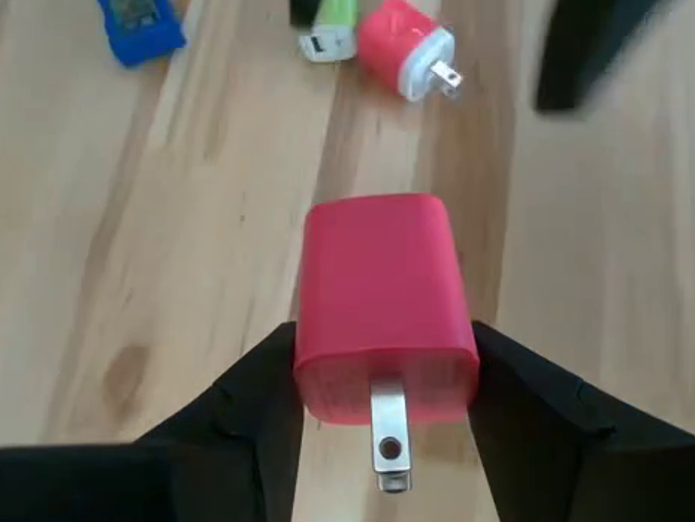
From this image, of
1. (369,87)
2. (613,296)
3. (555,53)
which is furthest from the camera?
(369,87)

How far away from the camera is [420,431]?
195 mm

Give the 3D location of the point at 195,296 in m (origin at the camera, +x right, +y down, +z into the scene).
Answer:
(-0.067, 0.016, 0.214)

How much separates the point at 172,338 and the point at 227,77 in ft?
0.429

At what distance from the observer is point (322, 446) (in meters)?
0.195

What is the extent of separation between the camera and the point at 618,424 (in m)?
0.063

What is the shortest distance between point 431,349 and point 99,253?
7.58 inches

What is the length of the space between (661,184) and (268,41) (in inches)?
7.82

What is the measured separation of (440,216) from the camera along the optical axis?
0.316 ft

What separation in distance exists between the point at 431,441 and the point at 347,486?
0.038 m

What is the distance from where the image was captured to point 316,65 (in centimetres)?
23.9

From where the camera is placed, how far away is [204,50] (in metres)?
0.245

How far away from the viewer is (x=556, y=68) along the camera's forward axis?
0.077 meters

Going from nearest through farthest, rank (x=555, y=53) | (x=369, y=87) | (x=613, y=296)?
(x=555, y=53), (x=613, y=296), (x=369, y=87)

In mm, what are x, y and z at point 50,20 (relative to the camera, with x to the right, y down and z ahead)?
(-160, -130, 256)

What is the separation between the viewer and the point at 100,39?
9.87 inches

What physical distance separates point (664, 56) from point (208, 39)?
0.225 metres

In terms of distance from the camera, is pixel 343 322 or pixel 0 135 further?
pixel 0 135

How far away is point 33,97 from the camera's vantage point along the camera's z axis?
24.4 cm

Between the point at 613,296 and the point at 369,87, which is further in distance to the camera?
the point at 369,87

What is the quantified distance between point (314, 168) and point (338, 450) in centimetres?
12.4

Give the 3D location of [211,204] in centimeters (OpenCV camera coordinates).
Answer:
(-6.3, -2.6, 22.4)

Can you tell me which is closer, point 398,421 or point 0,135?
point 398,421
